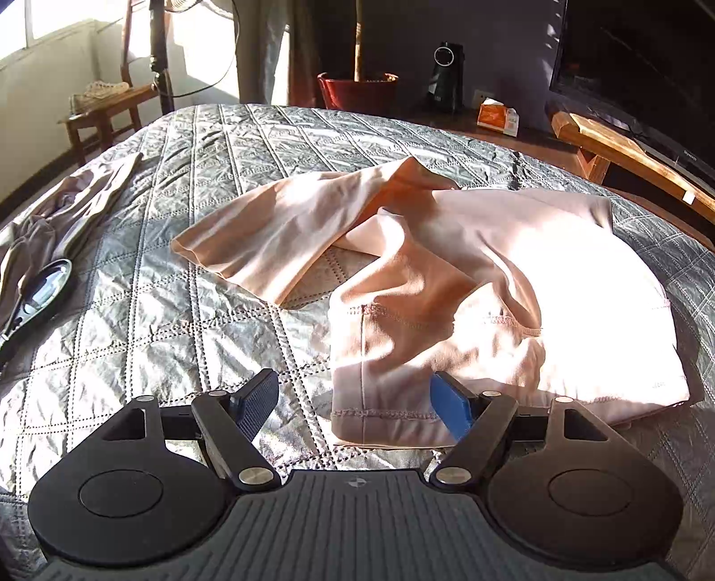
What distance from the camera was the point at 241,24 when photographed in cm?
75.5

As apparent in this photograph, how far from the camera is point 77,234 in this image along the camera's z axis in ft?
0.769

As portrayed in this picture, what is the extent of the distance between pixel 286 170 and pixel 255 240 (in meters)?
0.141

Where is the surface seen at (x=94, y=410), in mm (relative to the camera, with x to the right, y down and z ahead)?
(-154, 65, 143)

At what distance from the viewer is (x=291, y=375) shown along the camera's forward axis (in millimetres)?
172

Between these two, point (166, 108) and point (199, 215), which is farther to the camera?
point (166, 108)

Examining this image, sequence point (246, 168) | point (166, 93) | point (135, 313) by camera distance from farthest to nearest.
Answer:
point (166, 93), point (246, 168), point (135, 313)

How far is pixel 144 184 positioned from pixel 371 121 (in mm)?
325

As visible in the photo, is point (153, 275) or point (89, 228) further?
point (89, 228)

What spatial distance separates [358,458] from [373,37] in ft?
4.013

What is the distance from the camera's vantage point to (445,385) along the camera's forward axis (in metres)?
0.109

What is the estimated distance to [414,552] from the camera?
0.039 meters

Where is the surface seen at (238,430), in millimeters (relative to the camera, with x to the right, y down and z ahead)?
(-28, 31, 72)

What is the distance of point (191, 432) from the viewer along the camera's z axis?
78mm

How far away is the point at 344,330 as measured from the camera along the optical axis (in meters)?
0.151

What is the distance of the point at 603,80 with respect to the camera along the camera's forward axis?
596 mm

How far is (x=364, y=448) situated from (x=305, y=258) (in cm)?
12.6

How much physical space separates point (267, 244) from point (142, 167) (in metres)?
0.298

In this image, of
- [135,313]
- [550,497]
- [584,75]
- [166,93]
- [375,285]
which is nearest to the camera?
[550,497]

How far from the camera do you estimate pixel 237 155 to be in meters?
0.363

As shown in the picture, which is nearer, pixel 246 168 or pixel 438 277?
pixel 438 277

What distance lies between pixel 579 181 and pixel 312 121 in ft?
1.292

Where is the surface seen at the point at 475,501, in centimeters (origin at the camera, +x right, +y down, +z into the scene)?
(2.2, 3.6, 5.0)
